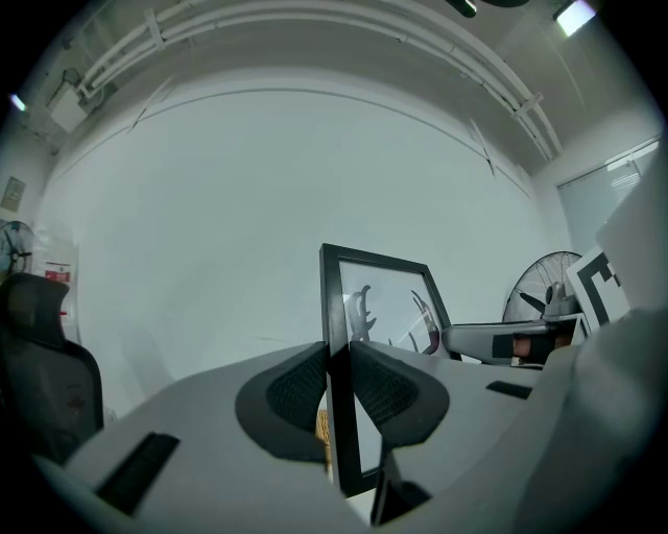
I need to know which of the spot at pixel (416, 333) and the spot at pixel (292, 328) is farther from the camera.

the spot at pixel (292, 328)

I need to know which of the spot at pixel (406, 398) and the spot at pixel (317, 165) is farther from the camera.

the spot at pixel (317, 165)

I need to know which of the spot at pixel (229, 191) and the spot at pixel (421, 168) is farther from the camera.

the spot at pixel (421, 168)

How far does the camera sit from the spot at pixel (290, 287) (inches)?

approx. 16.2 inches

